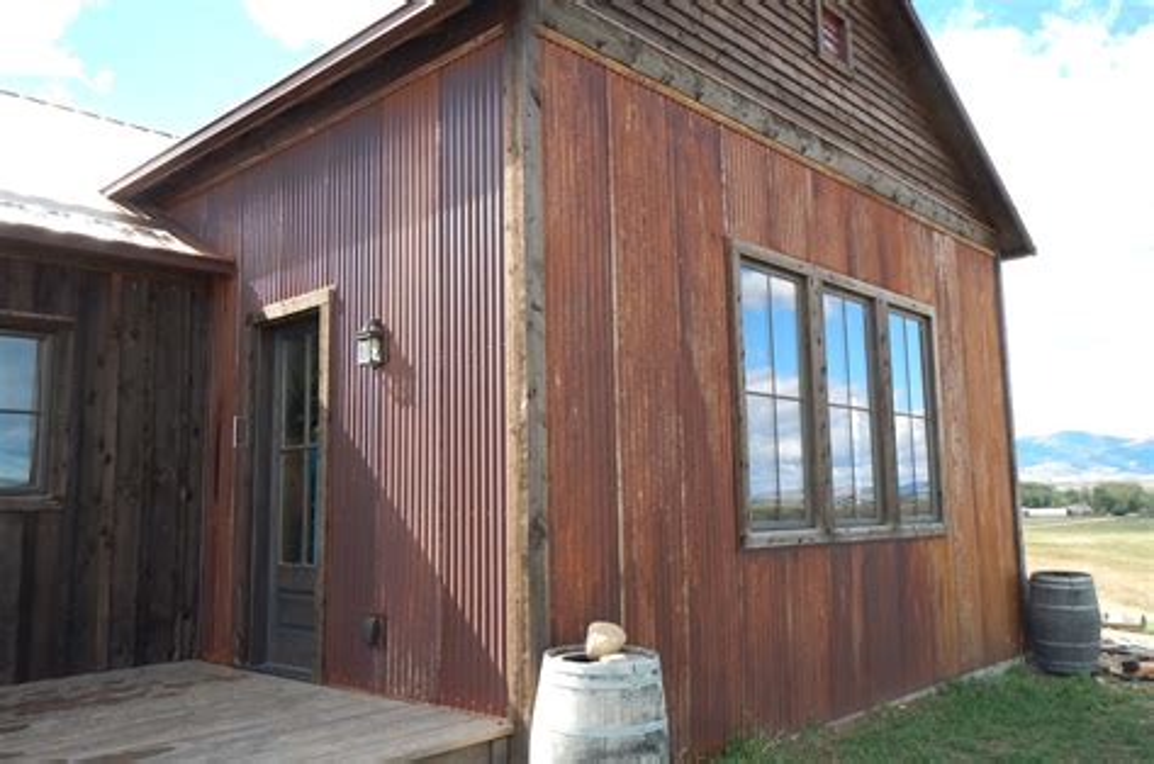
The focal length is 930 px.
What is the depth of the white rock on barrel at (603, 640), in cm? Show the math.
Opposite edges: (584, 640), (627, 640)
True size ≈ 16.3 cm
Apparent size = 627 - 584 = 43 px
Depth = focal length · true size / apparent size = 930 · 16.3 / 43 = 352.5 cm
